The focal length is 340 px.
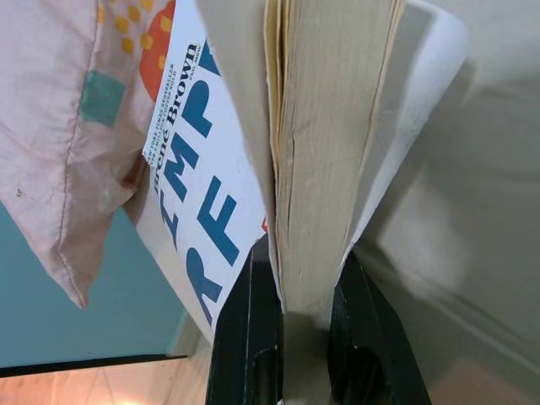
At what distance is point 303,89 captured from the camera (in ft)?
0.21

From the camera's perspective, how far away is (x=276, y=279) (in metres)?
0.07

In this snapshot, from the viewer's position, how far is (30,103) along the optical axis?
0.907 ft

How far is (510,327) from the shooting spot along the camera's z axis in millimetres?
75

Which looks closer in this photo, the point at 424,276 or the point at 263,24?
the point at 263,24

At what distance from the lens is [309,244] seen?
0.07m

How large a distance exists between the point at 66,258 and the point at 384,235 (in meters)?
0.33

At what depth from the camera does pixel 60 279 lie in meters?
0.33

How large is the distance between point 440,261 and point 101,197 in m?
0.33

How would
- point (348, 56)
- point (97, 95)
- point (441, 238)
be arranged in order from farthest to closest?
point (97, 95) → point (441, 238) → point (348, 56)

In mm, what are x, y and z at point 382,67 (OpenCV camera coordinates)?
(22, -25, 66)

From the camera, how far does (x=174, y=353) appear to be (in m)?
0.96

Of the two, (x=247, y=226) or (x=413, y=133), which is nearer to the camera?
(x=413, y=133)

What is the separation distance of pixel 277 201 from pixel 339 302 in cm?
2.5

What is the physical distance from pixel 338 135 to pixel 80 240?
0.34 m

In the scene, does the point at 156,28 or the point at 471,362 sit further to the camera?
the point at 156,28

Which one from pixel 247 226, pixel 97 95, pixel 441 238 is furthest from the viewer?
pixel 97 95

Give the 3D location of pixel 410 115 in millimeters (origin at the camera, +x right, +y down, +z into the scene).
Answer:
(33, -20, 81)

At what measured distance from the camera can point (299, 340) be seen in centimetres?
7.6

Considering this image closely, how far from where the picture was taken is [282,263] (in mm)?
69

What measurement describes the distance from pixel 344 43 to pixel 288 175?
0.03 metres

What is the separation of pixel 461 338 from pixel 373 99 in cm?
6.2

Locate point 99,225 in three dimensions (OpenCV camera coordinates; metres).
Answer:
(-0.177, 0.029, 0.353)
